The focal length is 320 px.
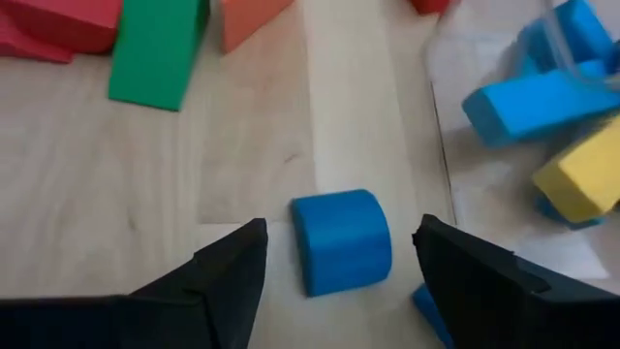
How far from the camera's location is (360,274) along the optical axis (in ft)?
0.368

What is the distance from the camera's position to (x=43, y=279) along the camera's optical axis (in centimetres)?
10.5

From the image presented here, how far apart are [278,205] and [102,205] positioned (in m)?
0.066

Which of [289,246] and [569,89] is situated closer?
[289,246]

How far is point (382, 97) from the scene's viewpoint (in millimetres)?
164

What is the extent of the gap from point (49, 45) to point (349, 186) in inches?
5.49

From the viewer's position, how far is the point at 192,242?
0.390ft

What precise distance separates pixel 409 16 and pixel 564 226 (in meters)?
0.144

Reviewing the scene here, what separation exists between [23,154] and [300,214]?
0.351 ft

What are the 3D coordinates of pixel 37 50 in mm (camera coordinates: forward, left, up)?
(127, 112, 51)

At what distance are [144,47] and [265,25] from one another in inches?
2.44

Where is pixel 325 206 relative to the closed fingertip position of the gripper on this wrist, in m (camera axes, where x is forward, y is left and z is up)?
(0.007, 0.005, 0.008)

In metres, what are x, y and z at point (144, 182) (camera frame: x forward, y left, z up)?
(0.123, 0.065, -0.003)

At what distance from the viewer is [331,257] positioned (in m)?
0.107

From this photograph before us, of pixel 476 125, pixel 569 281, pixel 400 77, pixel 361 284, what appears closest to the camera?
pixel 569 281

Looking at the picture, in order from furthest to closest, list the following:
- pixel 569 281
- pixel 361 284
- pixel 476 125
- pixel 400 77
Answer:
pixel 400 77 → pixel 476 125 → pixel 361 284 → pixel 569 281

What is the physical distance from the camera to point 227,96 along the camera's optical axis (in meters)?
0.145

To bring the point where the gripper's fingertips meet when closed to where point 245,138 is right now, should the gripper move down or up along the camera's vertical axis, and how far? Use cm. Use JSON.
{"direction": "up", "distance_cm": 3.5}

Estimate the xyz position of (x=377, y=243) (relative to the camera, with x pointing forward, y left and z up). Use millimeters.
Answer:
(112, -24, -24)

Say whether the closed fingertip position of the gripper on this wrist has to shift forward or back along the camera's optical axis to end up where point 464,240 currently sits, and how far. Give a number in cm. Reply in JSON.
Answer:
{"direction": "back", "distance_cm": 2.4}

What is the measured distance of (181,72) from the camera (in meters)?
0.134

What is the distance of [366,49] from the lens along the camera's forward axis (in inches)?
6.84

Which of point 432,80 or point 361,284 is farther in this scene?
point 432,80

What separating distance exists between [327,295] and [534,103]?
0.122 meters

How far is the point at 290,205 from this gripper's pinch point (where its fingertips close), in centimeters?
3.1

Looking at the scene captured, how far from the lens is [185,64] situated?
0.134 meters
